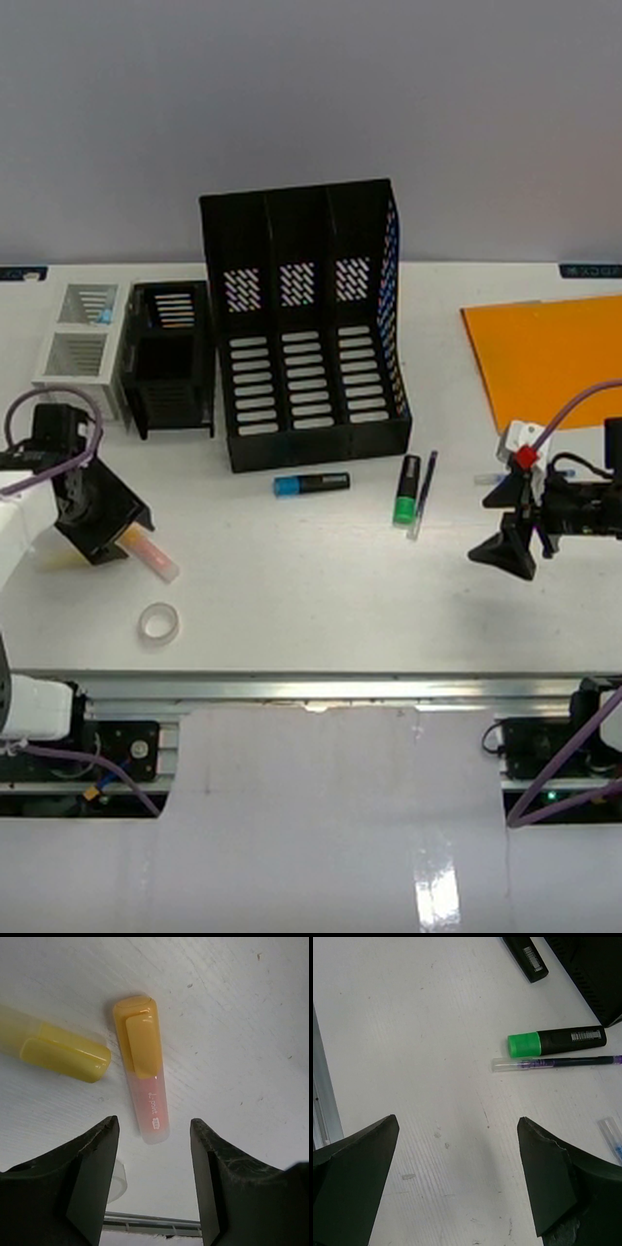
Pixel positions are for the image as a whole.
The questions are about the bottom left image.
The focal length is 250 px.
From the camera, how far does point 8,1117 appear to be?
16.5 centimetres

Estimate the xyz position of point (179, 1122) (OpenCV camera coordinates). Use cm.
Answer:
(2.1, 2.7, 21.7)

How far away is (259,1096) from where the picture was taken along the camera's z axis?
0.225 meters

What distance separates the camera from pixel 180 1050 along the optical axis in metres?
0.168

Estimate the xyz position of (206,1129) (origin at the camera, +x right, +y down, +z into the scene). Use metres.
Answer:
(0.024, 0.018, 0.117)

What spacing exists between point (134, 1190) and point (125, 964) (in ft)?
0.731

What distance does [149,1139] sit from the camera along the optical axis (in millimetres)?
205

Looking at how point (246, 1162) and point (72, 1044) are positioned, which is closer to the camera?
point (246, 1162)

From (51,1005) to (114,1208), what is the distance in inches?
9.25

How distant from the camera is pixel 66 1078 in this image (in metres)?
0.158

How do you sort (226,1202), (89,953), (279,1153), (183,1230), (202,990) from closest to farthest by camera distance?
(226,1202)
(89,953)
(202,990)
(279,1153)
(183,1230)

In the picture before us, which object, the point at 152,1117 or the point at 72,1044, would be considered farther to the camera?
the point at 152,1117

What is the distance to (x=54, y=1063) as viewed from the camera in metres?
0.130

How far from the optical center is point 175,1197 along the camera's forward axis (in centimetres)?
30.8

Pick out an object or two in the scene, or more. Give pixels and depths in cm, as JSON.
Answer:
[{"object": "orange-capped pink plastic highlighter", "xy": [143, 1066], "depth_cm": 14.9}, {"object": "large flat white tabletop", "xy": [251, 1033], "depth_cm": 17.5}]

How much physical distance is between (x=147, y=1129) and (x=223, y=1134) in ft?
0.301

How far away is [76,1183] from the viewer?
0.265 feet
